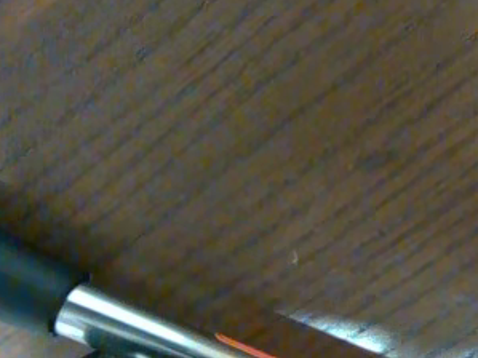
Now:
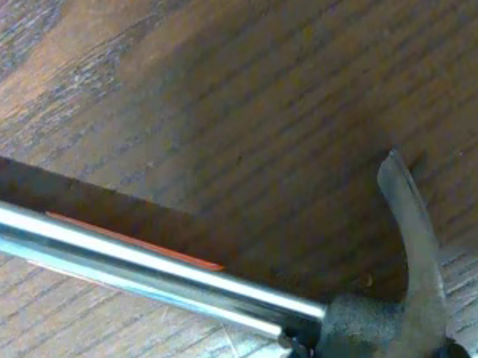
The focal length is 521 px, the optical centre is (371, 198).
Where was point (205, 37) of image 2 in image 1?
out of view
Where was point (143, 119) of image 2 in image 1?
[24, 86]
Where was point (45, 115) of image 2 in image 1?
out of view
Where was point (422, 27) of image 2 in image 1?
out of view
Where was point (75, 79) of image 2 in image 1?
out of view
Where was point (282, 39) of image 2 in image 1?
out of view
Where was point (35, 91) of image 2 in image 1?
out of view
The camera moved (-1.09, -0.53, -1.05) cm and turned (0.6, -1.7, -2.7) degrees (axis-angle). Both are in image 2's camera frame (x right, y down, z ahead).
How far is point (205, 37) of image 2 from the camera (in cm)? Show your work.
Same point in image 1: out of view, so can't triangulate
Depth by eye: about 9.3 cm
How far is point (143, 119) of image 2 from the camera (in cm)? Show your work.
Same point in image 1: (24, 86)
Lens distortion: small
With the camera's turn undone = (24, 86) rotated by (-0.6, 1.7, 2.7) degrees = (52, 78)
Parallax in x = 52 - 143 = -91 px
Pixels from centre = 52 - 371 = -319 px
Depth = (focal length * move right - pixels from centre * move ahead) / parallax = (521 * (-1.09) - (-319) * (-1.05)) / (-91) = (-567.89 - 334.95) / (-91) = -902.84 / (-91) = 9.9 cm
